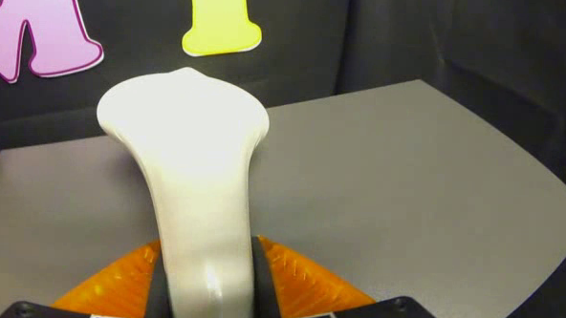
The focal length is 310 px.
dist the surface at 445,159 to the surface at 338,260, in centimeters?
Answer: about 15.4 cm
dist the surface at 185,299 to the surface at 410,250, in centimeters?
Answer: about 14.8 cm
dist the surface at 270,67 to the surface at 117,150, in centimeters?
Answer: about 54.6 cm
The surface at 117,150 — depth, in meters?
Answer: about 0.260 m
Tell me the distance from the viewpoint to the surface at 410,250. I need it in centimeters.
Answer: about 19.2 cm
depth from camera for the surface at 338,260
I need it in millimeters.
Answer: about 188 mm
